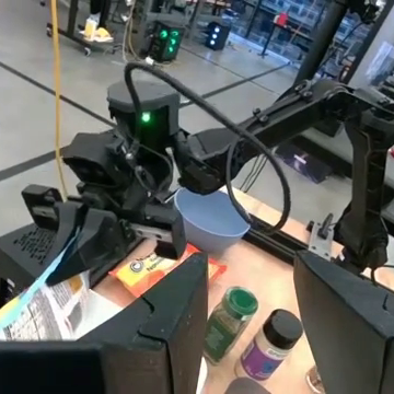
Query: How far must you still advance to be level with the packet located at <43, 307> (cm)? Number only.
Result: 15.4
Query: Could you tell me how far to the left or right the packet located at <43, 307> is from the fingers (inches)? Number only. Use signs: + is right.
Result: -6.2
